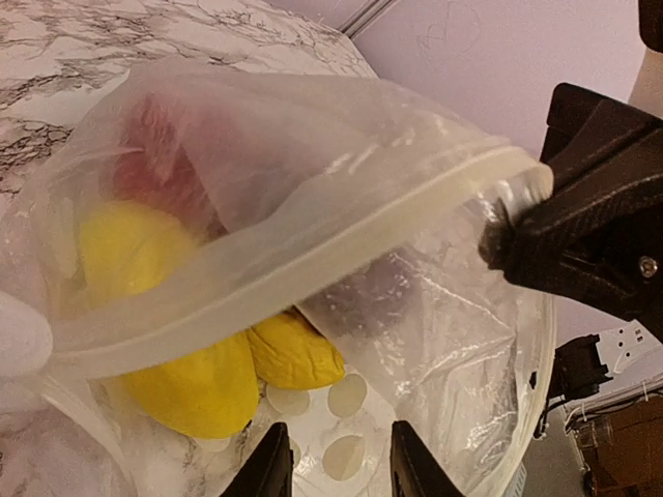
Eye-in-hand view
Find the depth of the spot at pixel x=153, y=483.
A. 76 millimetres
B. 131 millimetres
B
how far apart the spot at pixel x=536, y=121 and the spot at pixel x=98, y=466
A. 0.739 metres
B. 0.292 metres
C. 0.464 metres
A
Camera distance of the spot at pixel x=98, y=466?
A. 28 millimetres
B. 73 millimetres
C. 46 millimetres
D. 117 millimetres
D
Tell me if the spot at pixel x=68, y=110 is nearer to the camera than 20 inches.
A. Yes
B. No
A
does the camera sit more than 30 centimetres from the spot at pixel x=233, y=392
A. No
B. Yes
A
